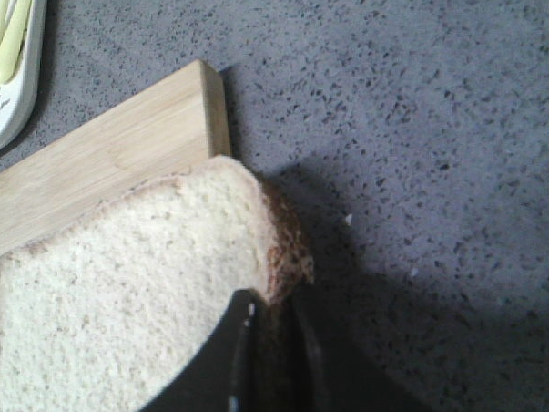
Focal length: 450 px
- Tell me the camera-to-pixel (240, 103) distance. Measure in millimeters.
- 200 millimeters
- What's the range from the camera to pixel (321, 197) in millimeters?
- 162 millimeters
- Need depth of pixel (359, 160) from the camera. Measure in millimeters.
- 160 millimeters
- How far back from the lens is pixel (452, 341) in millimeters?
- 126 millimeters
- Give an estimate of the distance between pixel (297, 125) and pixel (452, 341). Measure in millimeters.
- 97 millimeters
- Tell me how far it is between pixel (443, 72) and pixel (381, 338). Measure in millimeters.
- 91 millimeters
